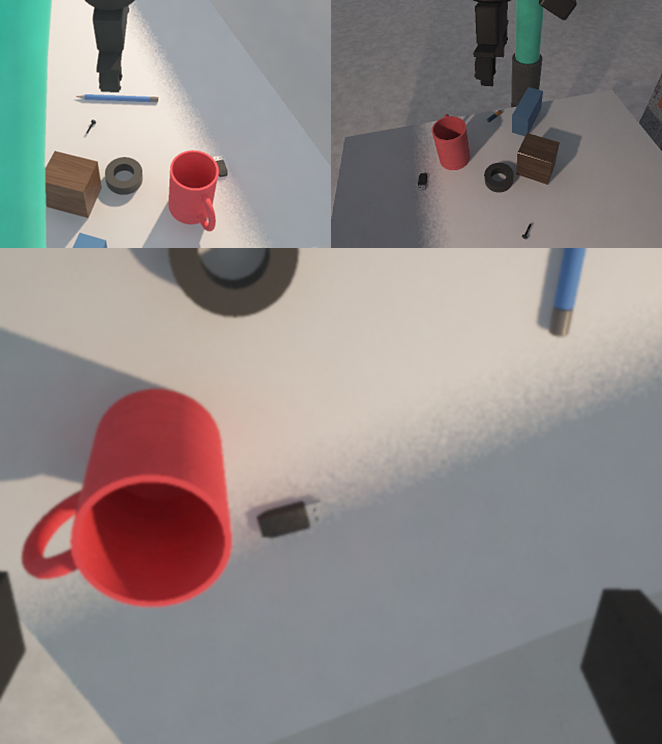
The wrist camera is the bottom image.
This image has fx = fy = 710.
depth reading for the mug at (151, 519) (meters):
0.365
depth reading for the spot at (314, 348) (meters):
0.361
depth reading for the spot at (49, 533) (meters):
0.340
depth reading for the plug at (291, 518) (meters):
0.402
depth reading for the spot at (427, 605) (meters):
0.463
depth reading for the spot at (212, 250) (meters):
0.328
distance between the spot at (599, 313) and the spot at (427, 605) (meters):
0.203
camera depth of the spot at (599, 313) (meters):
0.381
